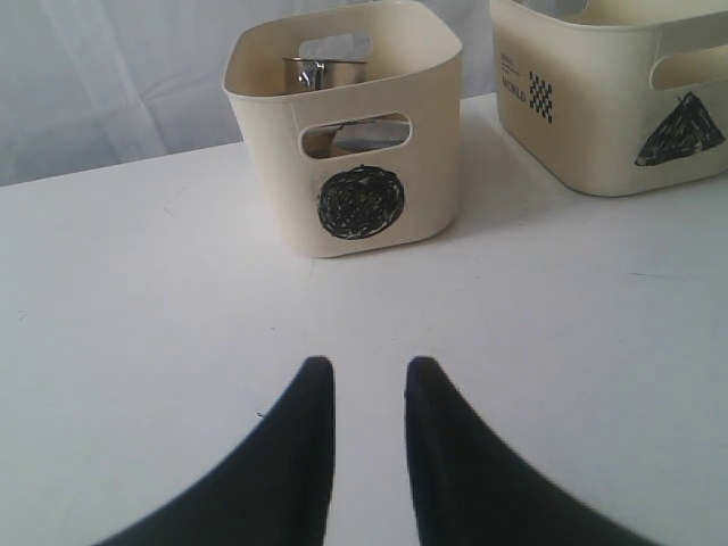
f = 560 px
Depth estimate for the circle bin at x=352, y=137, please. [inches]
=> ~21.3 in.
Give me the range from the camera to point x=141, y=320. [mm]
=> ~460 mm.
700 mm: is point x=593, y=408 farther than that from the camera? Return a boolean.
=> False
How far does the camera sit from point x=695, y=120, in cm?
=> ~46.8 cm.
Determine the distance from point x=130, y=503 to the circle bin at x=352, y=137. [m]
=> ~0.356 m.
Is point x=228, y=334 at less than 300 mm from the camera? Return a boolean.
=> False
